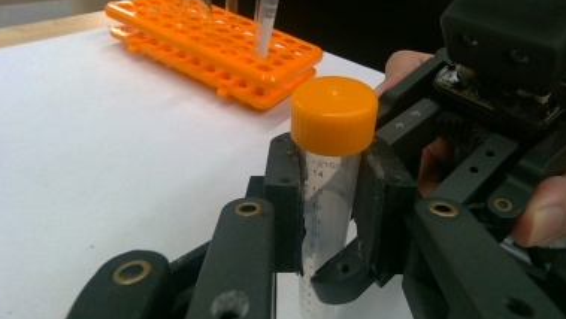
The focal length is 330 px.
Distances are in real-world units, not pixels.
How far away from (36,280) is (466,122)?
0.236m

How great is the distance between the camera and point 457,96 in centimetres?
13.7

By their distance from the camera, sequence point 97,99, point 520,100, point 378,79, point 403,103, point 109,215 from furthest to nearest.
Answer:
point 378,79 > point 97,99 > point 109,215 > point 403,103 > point 520,100

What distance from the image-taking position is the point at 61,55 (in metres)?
0.372

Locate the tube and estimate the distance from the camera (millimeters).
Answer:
(327, 200), 92 millimeters

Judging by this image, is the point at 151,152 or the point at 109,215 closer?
the point at 109,215

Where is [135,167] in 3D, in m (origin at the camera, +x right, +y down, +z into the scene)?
(-0.117, 0.006, 0.261)

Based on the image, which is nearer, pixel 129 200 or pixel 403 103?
pixel 403 103

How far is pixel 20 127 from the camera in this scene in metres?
0.273

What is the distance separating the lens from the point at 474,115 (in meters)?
0.135

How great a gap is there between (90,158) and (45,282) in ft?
0.345

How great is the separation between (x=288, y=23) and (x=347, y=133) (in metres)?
1.193

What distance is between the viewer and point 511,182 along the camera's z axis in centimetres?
11.2

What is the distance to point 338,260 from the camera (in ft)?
0.318

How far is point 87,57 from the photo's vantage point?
378mm

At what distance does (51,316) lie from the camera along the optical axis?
171 millimetres

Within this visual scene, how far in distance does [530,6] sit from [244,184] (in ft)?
0.696

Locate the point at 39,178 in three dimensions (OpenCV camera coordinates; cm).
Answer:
(-17.5, 1.3, 23.7)
